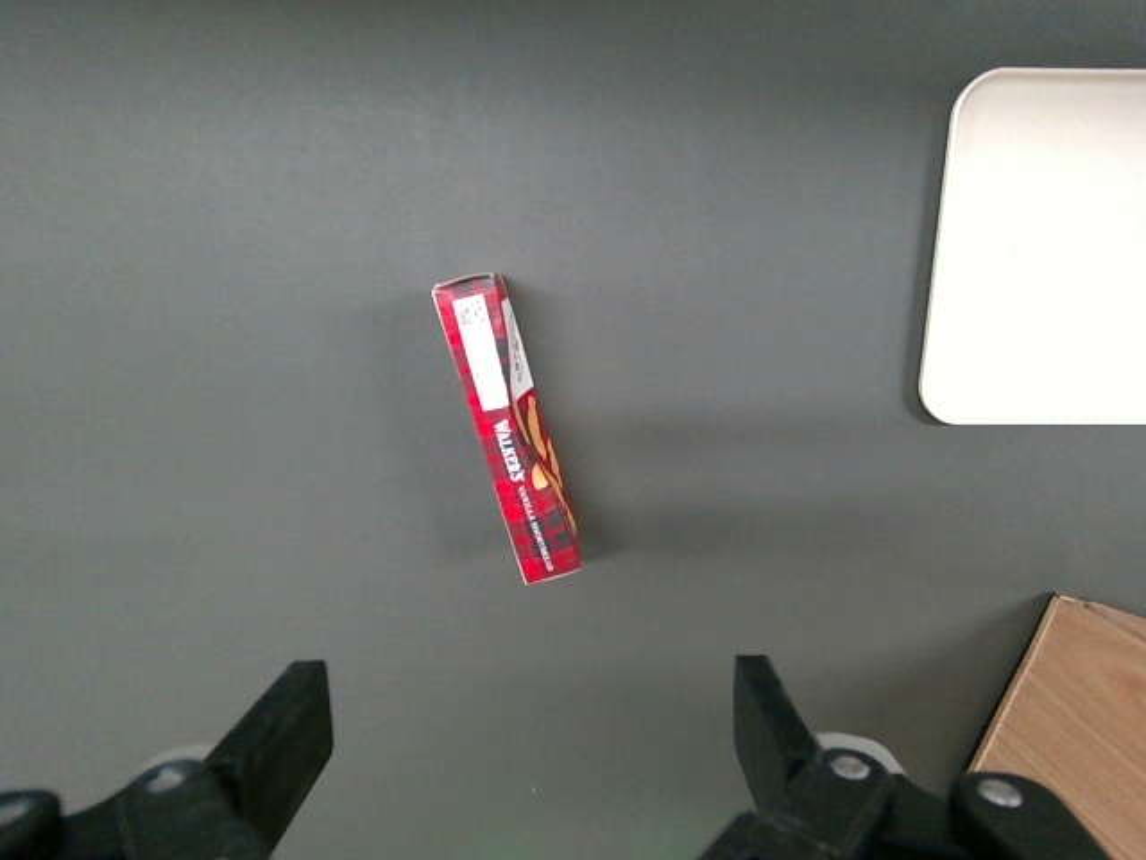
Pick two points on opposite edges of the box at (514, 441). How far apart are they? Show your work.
Real span ~ 21.0 cm
Edge pixels: (465, 278), (555, 576)
Apparent span = sqrt((555 - 465)**2 + (576 - 278)**2) = 311 px
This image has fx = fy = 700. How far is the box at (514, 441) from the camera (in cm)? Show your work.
Distance from the camera = focal length * real span / apparent span = 700 * 21.0 / 311 = 47.3 cm
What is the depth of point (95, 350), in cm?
53.3
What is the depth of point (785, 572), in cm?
60.1
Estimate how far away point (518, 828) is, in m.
0.654
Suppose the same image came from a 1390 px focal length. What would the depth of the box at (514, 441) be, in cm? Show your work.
Distance from the camera = focal length * real span / apparent span = 1390 * 21.0 / 311 = 93.9 cm
